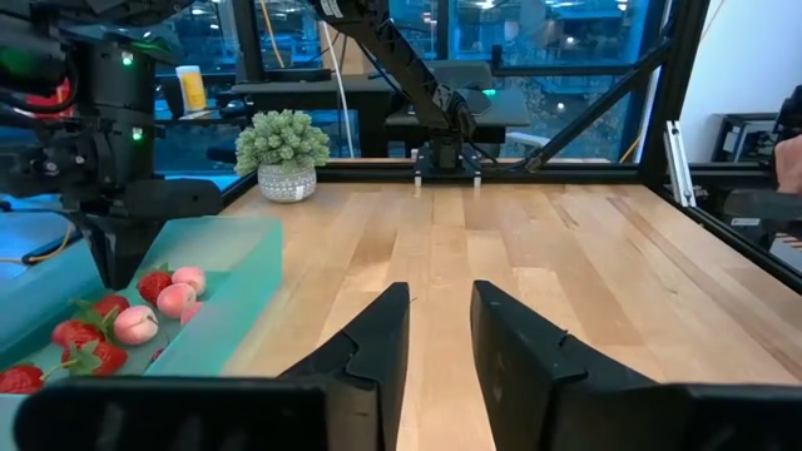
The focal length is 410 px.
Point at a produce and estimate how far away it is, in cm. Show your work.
Location: (125, 318)
Opposite edges: (135, 306), (135, 345)
Apparent size = 345 - 306 = 39 px
Real size ≈ 3.3 cm
Depth = focal length · real size / apparent size = 410 · 3.3 / 39 = 34.7 cm
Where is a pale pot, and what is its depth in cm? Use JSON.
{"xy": [287, 186], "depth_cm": 65.2}
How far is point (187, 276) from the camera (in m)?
0.411
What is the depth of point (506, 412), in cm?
7.9
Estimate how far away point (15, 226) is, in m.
2.781
